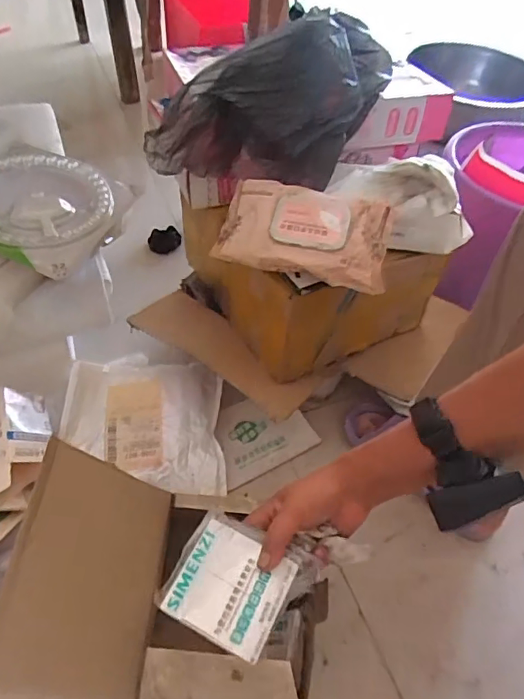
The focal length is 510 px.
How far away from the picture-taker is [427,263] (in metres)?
0.644

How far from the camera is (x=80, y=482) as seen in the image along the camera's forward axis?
49.3 centimetres

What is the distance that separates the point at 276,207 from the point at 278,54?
0.165 meters

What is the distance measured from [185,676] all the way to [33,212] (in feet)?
1.980

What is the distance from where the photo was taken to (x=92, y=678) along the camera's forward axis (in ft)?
1.457

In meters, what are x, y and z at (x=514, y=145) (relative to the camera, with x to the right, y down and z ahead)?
(0.425, -0.345, 0.865)

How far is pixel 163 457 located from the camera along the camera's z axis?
0.656 metres

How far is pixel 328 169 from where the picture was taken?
59.6 centimetres

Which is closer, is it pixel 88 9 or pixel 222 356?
pixel 222 356

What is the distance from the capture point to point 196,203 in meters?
0.654

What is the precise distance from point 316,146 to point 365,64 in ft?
0.477

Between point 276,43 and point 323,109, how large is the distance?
0.303 ft

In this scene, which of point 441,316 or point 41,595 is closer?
point 41,595

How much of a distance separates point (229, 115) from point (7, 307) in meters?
0.382

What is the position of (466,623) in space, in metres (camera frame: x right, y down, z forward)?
(0.245, 0.329, 0.615)

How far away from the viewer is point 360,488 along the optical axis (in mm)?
449

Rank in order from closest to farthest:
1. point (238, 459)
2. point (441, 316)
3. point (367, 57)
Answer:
1. point (367, 57)
2. point (238, 459)
3. point (441, 316)

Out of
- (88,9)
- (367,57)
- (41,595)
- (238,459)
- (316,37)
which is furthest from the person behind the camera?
(88,9)

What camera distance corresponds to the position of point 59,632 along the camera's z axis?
446mm

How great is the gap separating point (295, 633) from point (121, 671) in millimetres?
171

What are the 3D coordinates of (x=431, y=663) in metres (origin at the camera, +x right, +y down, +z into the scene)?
(0.193, 0.360, 0.584)

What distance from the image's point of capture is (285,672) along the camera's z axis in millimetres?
461

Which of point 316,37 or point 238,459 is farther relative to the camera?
point 238,459
